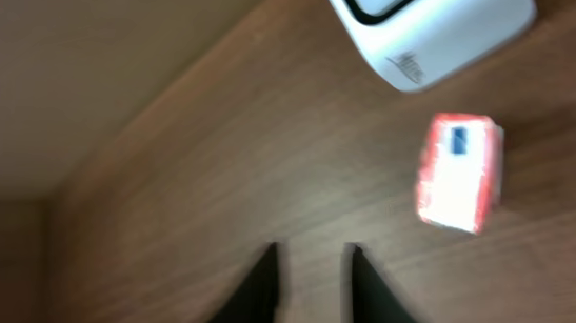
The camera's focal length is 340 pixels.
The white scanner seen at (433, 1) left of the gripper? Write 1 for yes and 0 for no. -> 0
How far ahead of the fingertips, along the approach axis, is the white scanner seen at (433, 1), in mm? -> 120
